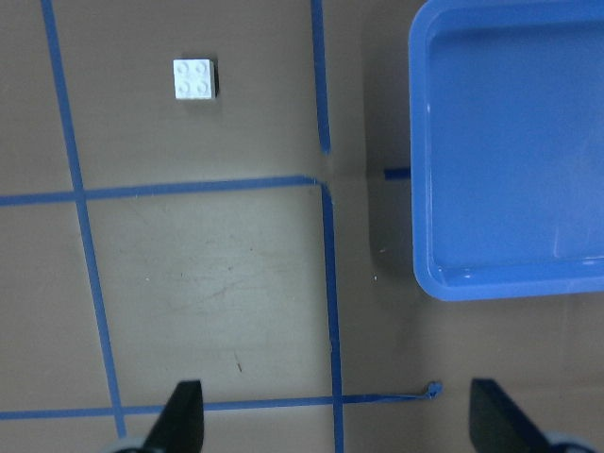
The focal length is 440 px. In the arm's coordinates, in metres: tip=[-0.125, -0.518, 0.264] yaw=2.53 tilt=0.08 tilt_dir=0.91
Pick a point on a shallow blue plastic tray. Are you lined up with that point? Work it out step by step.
Shallow blue plastic tray: pixel (508, 73)
Going straight down, the gripper lands at: (319, 232)
Offset right in the image ≈ 0.174 m
Offset up in the image ≈ 0.145 m
Image right, in the arm's axes = (cos(yaw), sin(yaw)) = (cos(2.53), sin(2.53)) = (-0.819, 0.574)
Image up, in the arm's axes = (-sin(yaw), cos(yaw)) = (-0.574, -0.819)
Move = offset right * image right + offset up * image up = 0.174 * (-0.819, 0.574) + 0.145 * (-0.574, -0.819) = (-0.226, -0.019) m
New position = tip + move = (-0.125, -0.518) + (-0.226, -0.019) = (-0.351, -0.537) m
Length of the move = sqrt((-0.226)^2 + (-0.019)^2) = 0.227 m
Lined up (within 0.02 m)? 0.227 >= 0.02, so no
